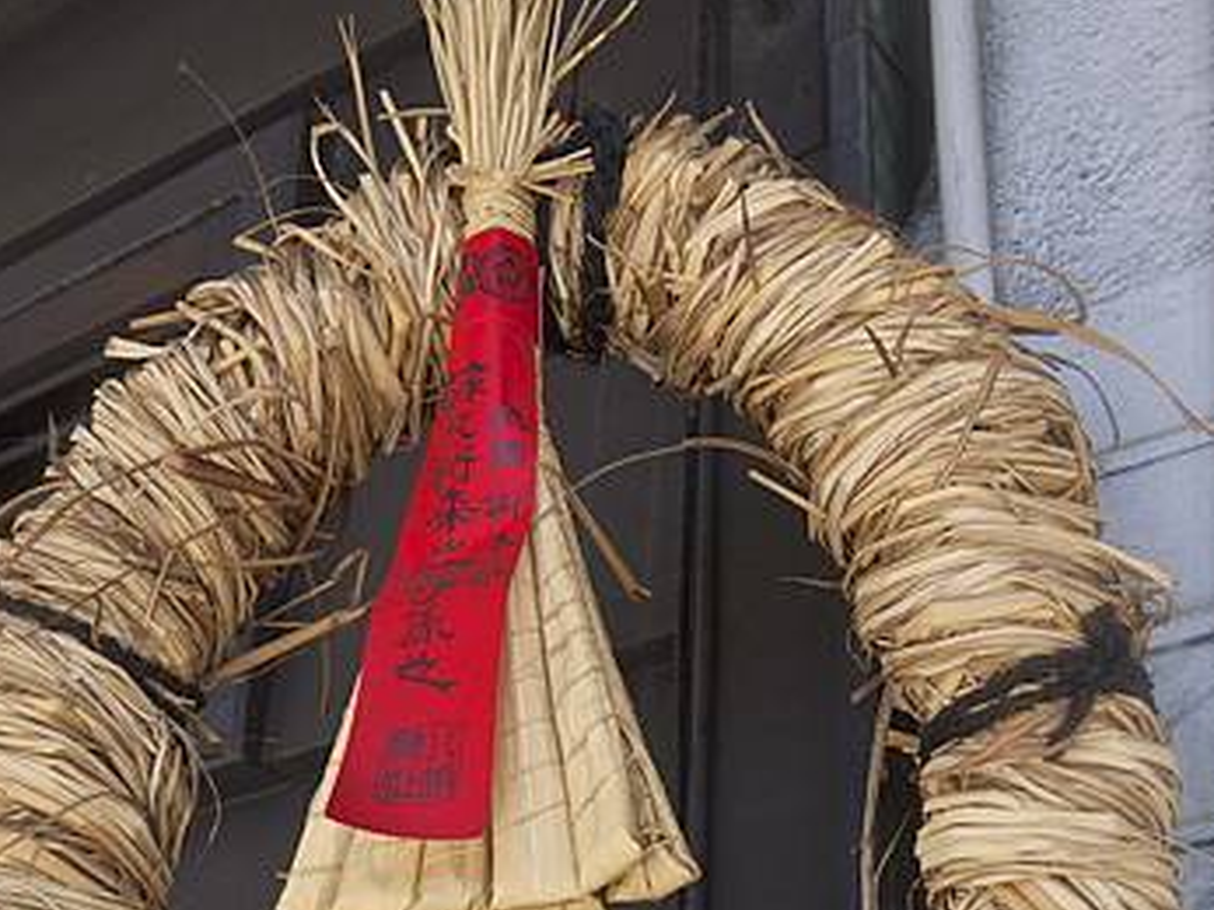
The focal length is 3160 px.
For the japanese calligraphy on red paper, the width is 0.04 m.
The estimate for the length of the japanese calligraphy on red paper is 0.22 m.
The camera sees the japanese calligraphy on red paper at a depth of 1.17 m.
